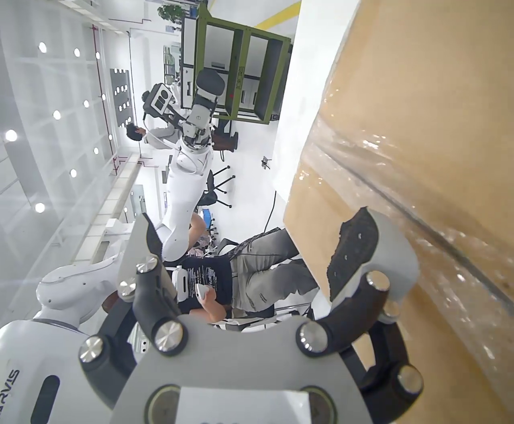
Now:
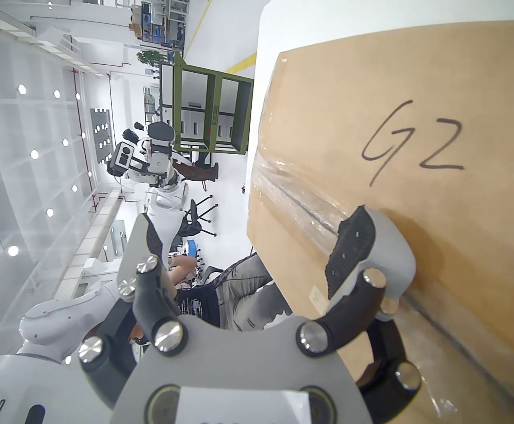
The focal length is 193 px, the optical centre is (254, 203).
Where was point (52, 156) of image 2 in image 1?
[74, 118]
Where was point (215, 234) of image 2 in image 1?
[230, 206]
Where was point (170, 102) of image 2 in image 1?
[192, 62]
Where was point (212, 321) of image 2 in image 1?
[225, 291]
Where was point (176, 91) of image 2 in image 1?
[198, 49]
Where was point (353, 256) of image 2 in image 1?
on the gripper
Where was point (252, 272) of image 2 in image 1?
[269, 250]
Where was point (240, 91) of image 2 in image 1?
[269, 51]
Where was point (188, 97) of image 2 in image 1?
[211, 56]
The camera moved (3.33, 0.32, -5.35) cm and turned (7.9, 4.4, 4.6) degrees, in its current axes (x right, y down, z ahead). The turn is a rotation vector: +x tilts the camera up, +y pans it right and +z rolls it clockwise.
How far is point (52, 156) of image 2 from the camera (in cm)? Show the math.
Same point in image 1: (74, 118)
Lens distortion: too large to triangulate
Depth: about 443.2 cm
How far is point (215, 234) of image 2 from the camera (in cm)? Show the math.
Same point in image 1: (230, 206)
Lens distortion: small
With the camera's turn undone = (230, 206) rotated by (-7.9, -4.4, -4.6) degrees = (216, 236)
Parallax in y = 236 - 234 = 2 px, too small to triangulate
Depth: about 337.3 cm
